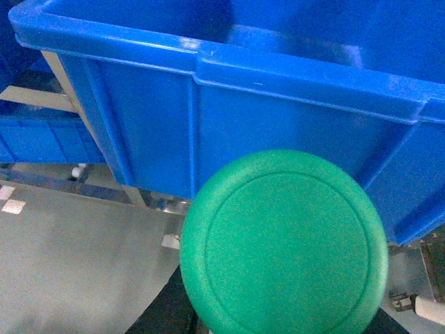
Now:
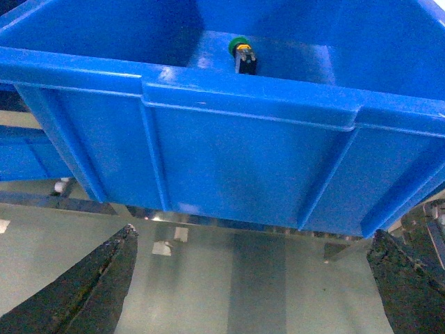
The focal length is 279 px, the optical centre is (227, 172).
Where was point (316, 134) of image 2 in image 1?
[371, 126]
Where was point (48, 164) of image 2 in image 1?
[67, 148]
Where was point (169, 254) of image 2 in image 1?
[178, 247]
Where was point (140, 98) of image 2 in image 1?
[192, 75]
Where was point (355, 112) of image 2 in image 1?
[422, 104]
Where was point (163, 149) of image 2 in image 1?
[203, 133]
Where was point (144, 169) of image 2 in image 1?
[179, 153]
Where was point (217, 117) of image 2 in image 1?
[268, 102]
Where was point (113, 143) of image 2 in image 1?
[152, 124]
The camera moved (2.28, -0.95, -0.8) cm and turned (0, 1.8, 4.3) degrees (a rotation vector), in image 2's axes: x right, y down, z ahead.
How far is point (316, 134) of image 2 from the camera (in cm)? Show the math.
Match in image 1: (371, 126)
Lens distortion: small
With the camera's turn undone = (371, 126) rotated by (0, -1.8, -4.3) degrees = (356, 117)
Parallax in x = 356 - 316 = 40 px
Pixels from centre = 356 - 227 = 129 px
Depth = (focal length · move right - pixels from centre · move ahead) / parallax = (279 · 2.28 - 129 · (-0.8)) / 40 = (636.12 - (-103.2)) / 40 = 739.32 / 40 = 18.5 cm
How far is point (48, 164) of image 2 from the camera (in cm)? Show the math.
Match in image 1: (67, 148)
Lens distortion: small
With the camera's turn undone = (67, 148) rotated by (0, -1.8, -4.3) degrees = (54, 160)
Parallax in x = 54 - 48 = 6 px, too small to triangulate
Depth by eye ≈ 76.2 cm
